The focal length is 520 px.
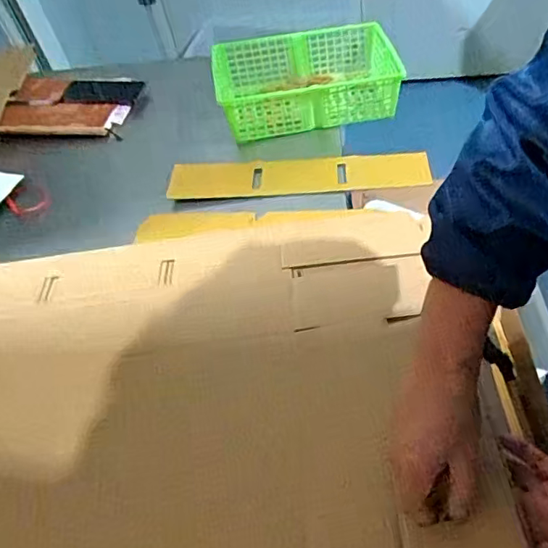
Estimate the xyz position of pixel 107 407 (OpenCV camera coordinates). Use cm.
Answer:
(-16.1, 12.9, 55.9)

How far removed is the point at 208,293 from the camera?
62.1 cm

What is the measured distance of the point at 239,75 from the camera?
1.006 metres

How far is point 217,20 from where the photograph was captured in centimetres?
196.7

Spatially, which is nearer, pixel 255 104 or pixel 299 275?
pixel 299 275

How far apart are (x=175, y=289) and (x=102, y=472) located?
0.663 feet

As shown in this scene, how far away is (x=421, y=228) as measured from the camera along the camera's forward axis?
2.055 feet

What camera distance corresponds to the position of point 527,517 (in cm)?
41.2

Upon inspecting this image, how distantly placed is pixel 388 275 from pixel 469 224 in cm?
22.8

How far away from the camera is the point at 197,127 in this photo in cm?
105.4

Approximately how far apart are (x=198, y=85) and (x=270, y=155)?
0.846 feet

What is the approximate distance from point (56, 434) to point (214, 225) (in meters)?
0.383

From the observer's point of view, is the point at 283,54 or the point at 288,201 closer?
the point at 288,201

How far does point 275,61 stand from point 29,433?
77.0 centimetres

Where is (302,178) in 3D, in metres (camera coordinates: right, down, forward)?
(0.050, -0.165, 0.882)

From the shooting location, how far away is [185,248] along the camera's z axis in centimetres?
66.7

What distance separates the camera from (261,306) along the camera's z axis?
60.1 centimetres

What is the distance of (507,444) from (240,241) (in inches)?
14.57

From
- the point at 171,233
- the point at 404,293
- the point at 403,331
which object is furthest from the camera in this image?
the point at 171,233

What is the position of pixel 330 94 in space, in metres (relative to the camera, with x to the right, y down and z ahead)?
(0.099, -0.314, 0.879)

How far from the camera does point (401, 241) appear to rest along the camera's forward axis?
622 mm

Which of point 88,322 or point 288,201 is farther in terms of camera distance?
point 288,201

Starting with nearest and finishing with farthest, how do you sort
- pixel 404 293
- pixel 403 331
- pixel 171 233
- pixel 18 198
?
pixel 403 331 < pixel 404 293 < pixel 171 233 < pixel 18 198
